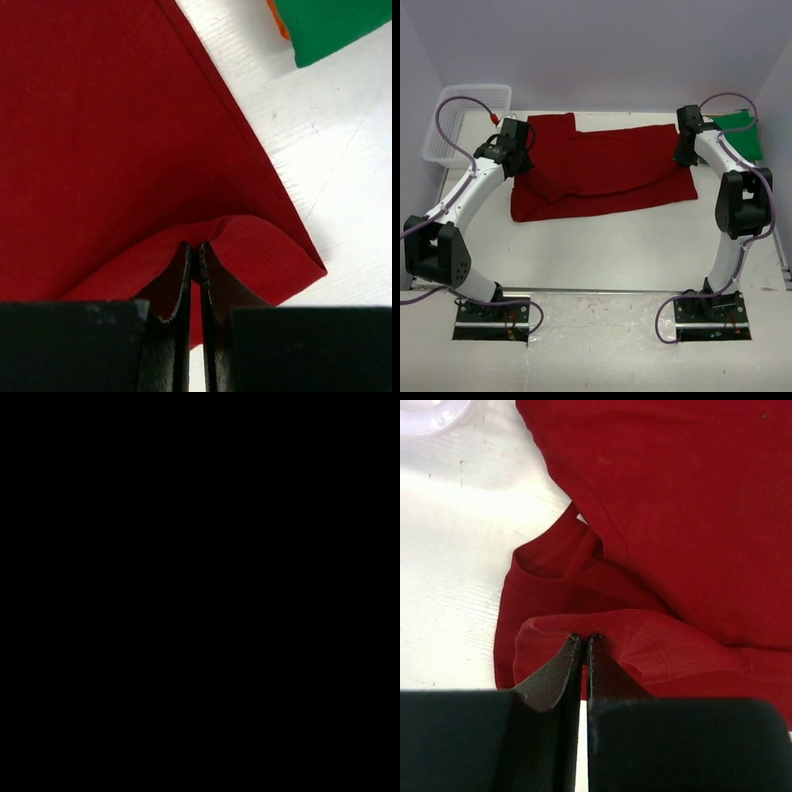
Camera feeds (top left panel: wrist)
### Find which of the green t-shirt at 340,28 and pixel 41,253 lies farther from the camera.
Pixel 41,253.

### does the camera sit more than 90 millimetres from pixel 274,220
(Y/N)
Y.

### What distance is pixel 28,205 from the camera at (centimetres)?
22.0 centimetres.

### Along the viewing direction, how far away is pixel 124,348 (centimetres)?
3.1 centimetres.

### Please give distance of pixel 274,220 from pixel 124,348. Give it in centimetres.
19.2 centimetres.

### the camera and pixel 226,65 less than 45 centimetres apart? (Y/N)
Y.

